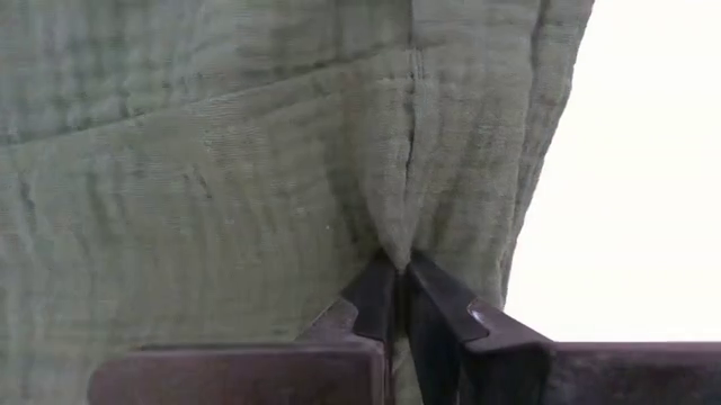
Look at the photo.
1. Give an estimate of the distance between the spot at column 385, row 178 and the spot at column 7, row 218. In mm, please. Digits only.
117
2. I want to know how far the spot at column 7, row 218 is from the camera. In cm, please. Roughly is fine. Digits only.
11
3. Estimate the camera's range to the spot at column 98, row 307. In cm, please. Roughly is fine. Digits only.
11
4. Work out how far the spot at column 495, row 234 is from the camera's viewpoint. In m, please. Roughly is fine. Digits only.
0.10
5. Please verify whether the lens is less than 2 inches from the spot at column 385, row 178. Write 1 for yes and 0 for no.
0
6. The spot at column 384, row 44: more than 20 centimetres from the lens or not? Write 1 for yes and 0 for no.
0
